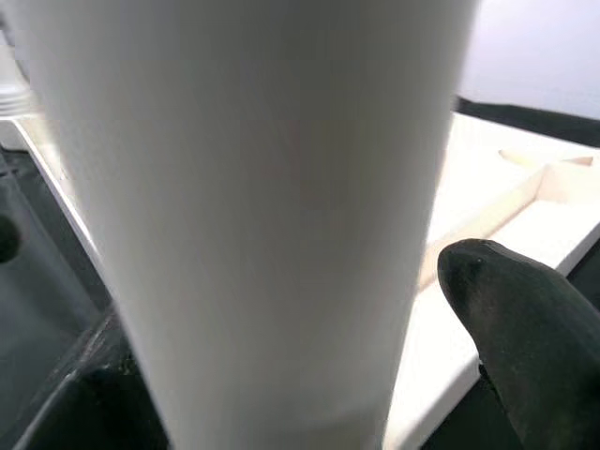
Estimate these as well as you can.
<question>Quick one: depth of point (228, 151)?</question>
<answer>0.045 metres</answer>
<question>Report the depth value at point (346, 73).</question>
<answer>0.043 metres</answer>
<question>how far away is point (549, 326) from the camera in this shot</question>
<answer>0.063 metres</answer>
